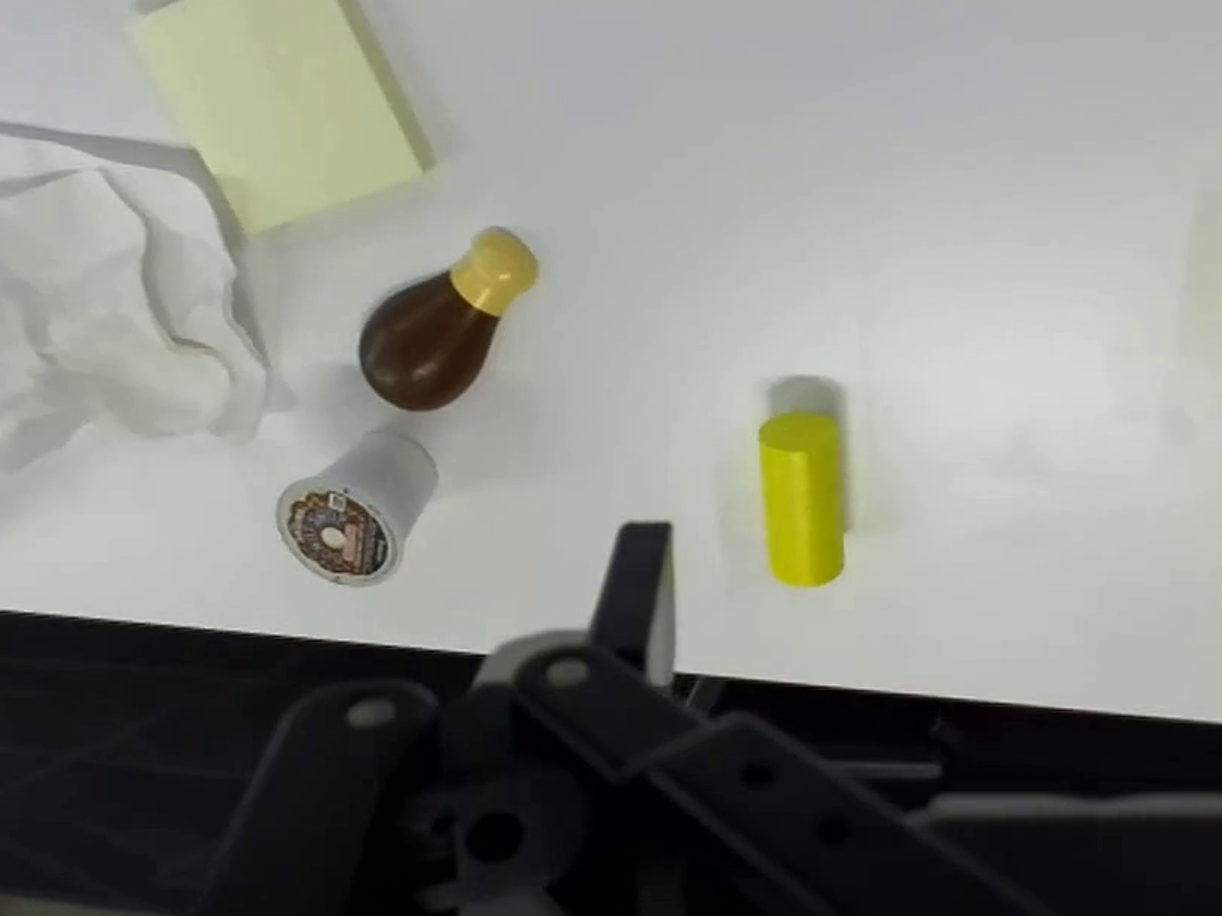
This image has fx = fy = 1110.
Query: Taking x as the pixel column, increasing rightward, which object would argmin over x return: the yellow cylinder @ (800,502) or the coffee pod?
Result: the coffee pod
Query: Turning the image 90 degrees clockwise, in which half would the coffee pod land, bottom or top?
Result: top
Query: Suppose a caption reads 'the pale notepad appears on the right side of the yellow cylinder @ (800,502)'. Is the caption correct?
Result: no
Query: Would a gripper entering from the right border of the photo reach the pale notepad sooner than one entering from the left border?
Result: no
